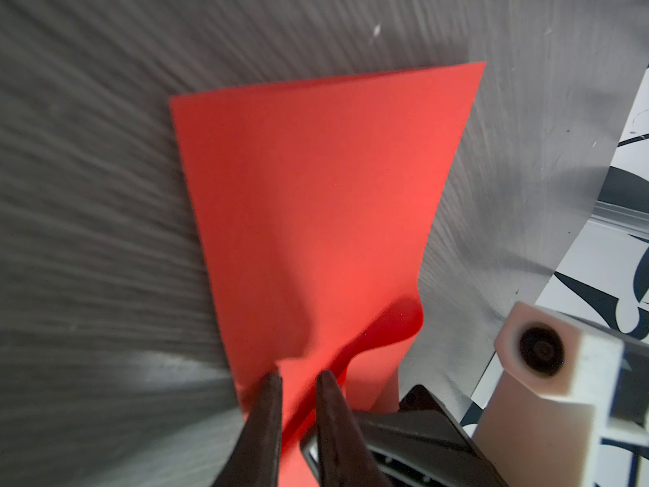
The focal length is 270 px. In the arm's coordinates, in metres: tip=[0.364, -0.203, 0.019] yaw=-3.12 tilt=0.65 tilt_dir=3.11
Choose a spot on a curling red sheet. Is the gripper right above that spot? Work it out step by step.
Curling red sheet: pixel (315, 163)
Spot straight below the gripper: (288, 384)
Gap right in the picture ≈ 0.010 m
Gap up in the picture ≈ 0.072 m
Picture right, in the arm's axes = (cos(yaw), sin(yaw)) = (cos(-3.12), sin(-3.12)) = (-1.000, -0.022)
Picture up, in the arm's axes = (-sin(yaw), cos(yaw)) = (0.022, -1.000)
Move = gap right · picture right + gap up · picture up = 0.010 · (-1.000, -0.022) + 0.072 · (0.022, -1.000) = (-0.008, -0.072) m
Target = tip + move = (0.364, -0.203) + (-0.008, -0.072) = (0.356, -0.275) m
Distance to move = √((-0.008)² + (-0.072)²) = 0.072 m
Lined up (within 0.02 m)? 0.072 ≥ 0.02, so no
